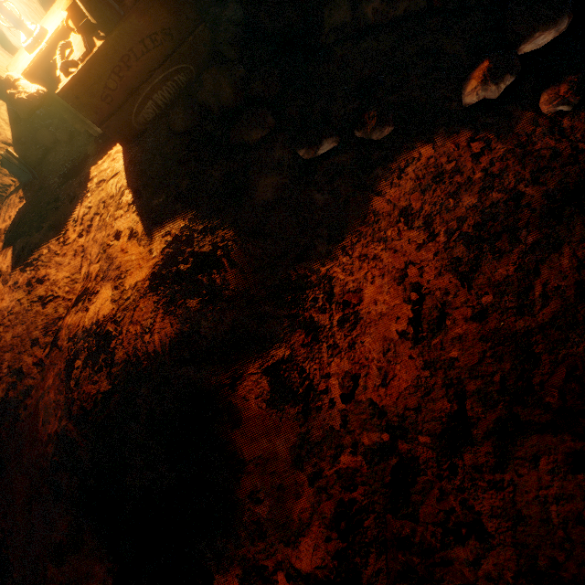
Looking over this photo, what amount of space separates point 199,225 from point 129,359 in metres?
0.78

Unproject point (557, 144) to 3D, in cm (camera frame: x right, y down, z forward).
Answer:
(101, -57, 112)

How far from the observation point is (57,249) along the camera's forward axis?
2.29 metres

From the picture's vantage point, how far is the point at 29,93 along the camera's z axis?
87.0 inches

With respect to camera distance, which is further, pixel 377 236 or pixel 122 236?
pixel 122 236

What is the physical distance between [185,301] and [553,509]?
154cm

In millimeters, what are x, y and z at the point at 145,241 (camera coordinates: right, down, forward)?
(-857, -296, 1708)

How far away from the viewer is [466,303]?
1.12 m

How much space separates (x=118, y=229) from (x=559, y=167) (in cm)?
226

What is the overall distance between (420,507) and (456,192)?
3.92 ft

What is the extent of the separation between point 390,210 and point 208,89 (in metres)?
1.38

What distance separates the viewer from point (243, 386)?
130cm

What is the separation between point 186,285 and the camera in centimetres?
151

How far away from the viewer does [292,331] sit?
53.7 inches

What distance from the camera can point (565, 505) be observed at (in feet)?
2.73

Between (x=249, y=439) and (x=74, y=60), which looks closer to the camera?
(x=249, y=439)

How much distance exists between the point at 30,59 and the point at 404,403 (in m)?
3.46

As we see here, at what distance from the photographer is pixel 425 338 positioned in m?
1.12

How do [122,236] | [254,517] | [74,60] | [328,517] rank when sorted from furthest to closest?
[74,60] → [122,236] → [254,517] → [328,517]

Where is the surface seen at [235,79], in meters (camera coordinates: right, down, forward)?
(-0.34, -1.26, 1.73)

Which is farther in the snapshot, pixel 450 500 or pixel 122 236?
pixel 122 236

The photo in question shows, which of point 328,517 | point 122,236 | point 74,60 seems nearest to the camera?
point 328,517

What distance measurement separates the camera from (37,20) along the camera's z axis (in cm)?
255
